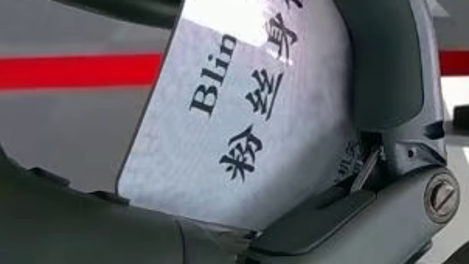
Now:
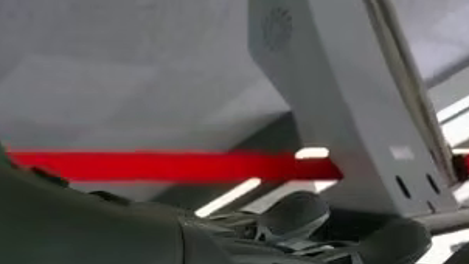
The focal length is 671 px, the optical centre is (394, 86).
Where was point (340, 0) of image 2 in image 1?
out of view
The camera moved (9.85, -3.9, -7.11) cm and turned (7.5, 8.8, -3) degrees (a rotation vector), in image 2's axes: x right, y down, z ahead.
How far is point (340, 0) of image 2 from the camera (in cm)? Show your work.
Match in image 1: out of view, so can't triangulate
Depth ≈ 147.6 cm
